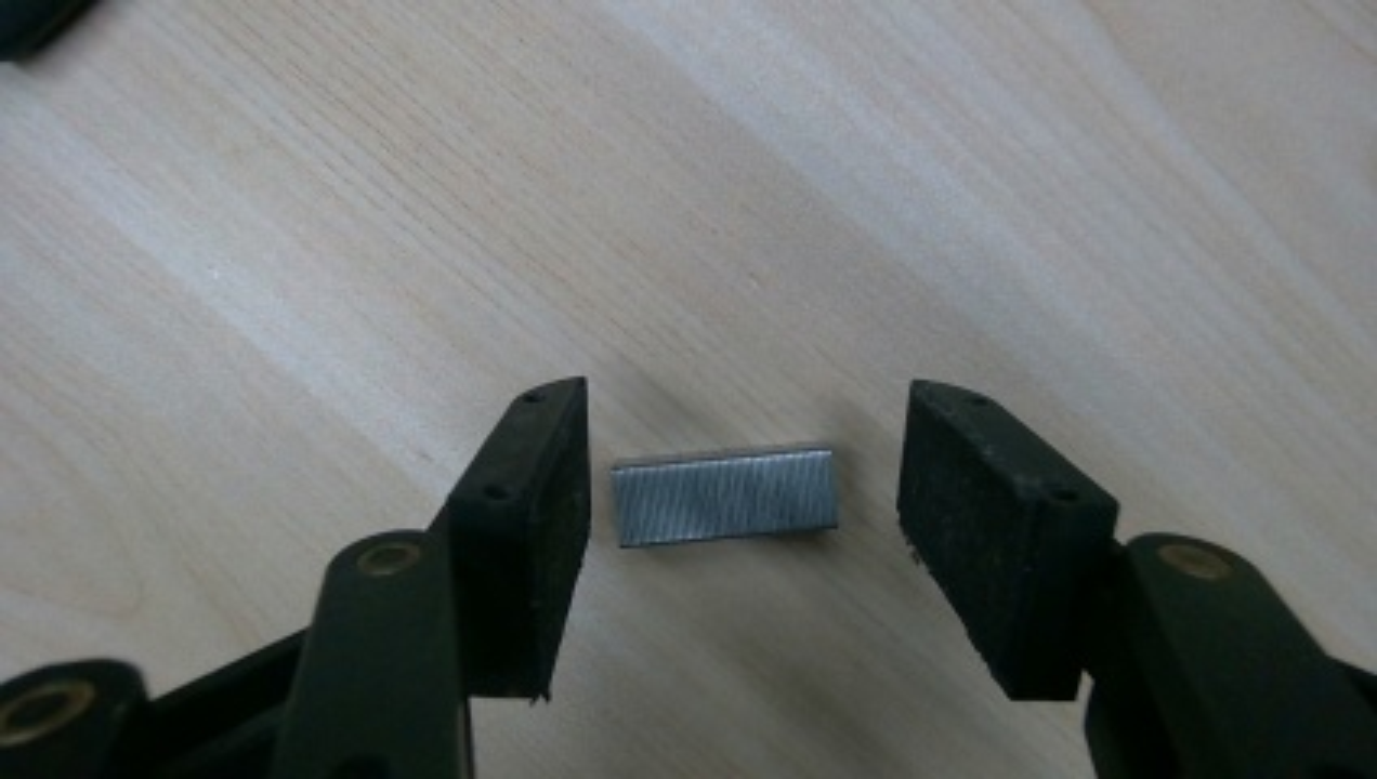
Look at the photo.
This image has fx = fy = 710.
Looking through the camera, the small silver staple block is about 10.8cm away.
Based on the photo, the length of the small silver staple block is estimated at 3.3cm.
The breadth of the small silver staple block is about 1.2cm.
